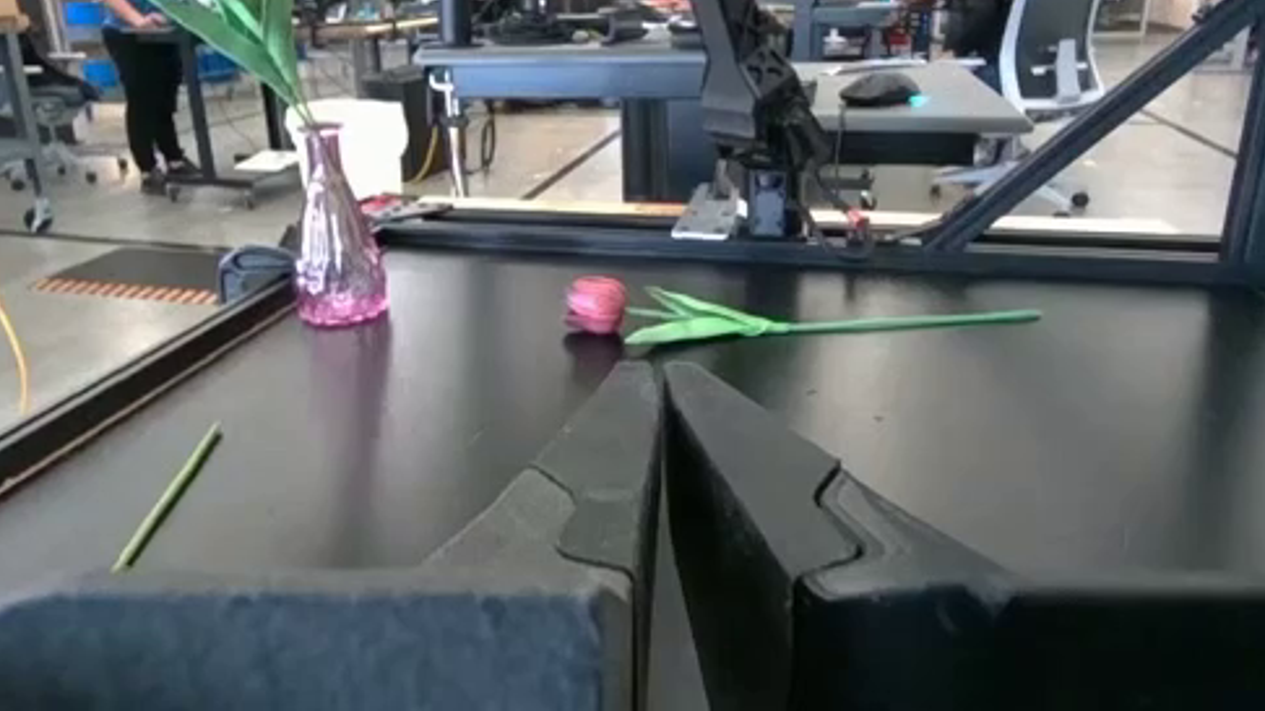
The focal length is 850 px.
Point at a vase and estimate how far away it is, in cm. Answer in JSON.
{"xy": [337, 264], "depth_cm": 61.3}
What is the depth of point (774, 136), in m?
0.69
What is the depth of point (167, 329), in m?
2.78
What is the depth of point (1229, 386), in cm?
48.8
